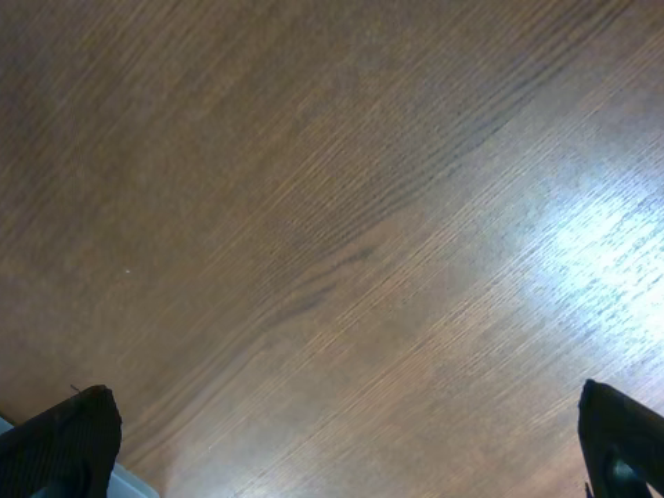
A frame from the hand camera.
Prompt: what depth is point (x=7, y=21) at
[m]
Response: 0.261 m.

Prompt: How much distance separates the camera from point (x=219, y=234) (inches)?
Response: 11.6 in.

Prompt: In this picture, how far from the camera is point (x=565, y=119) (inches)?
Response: 10.9 in.

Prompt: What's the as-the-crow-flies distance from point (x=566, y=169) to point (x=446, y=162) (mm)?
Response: 78 mm.

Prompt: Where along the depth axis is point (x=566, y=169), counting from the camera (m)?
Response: 0.285 m.

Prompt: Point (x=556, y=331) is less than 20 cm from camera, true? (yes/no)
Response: No.

